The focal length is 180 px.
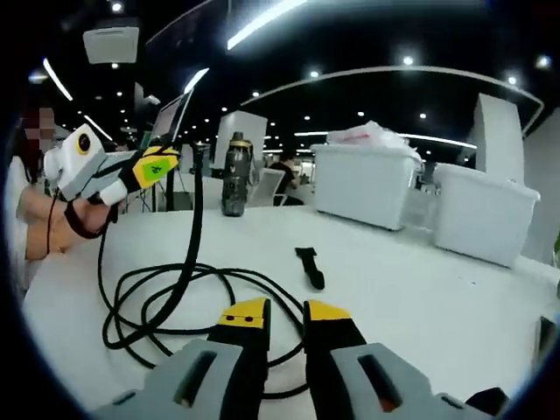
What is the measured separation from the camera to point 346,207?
0.68 m

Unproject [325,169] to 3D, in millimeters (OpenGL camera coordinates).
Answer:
(139, 165, -715)

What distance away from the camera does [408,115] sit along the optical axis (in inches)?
129.06

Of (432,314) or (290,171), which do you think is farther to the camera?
(290,171)

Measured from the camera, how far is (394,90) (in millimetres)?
2589

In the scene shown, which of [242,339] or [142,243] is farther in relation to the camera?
[142,243]

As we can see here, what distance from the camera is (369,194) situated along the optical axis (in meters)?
0.60

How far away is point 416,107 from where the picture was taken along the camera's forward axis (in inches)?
109.44

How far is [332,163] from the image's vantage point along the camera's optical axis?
0.68 metres

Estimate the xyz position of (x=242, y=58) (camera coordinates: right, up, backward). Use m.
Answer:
(-0.850, 2.751, -2.408)

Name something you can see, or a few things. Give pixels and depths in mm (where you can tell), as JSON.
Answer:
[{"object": "black Velcro strap", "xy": [309, 266], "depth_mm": 271}, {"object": "black data cable", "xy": [175, 302]}, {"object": "white desk", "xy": [420, 289], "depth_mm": 213}]

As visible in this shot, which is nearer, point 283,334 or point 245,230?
point 283,334

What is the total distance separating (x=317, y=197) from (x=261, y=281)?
58.9 cm

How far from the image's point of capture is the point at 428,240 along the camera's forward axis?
1.709 feet

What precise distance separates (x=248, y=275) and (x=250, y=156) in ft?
1.29

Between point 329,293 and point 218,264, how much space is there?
15.6cm

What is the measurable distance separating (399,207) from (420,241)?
13.7cm

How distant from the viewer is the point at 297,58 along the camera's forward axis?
7.797 ft
